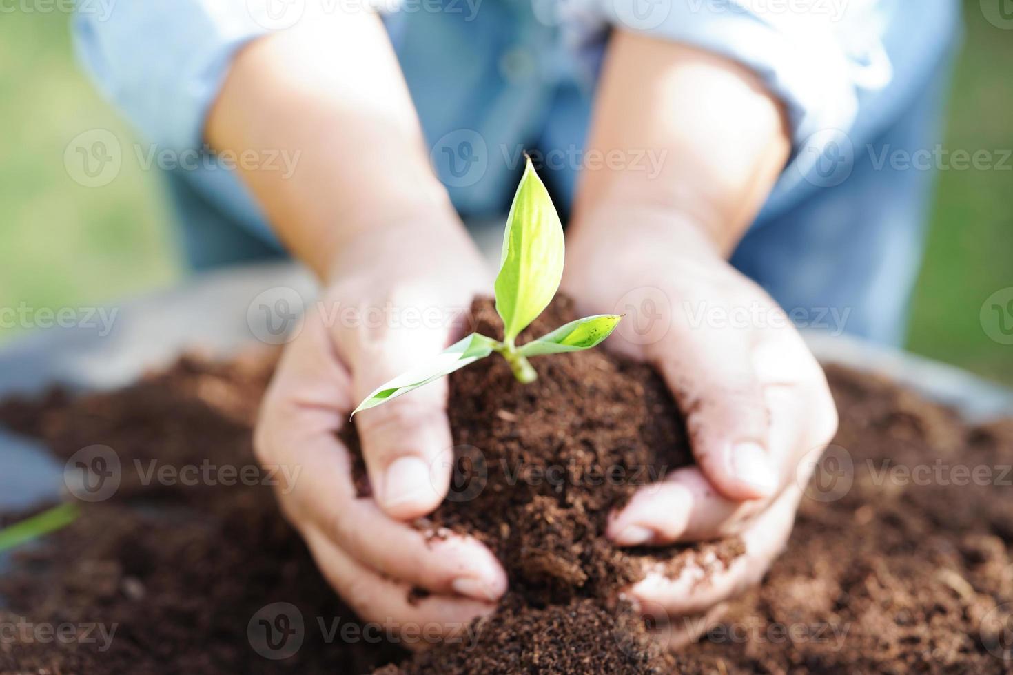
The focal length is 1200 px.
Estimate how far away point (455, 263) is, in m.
0.46
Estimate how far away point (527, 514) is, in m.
0.41
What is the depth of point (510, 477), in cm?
41.3
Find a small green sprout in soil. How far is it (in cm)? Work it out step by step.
Position in the image: (515, 301)
Opposite edges: (353, 414), (562, 228)
Size in pixels = √((562 - 353)² + (414 - 228)²) = 280 px
Physical size ≈ 9.0 cm
Distance = focal length × physical size / size in pixels = 1200 × 9.0 / 280 = 38.6 cm
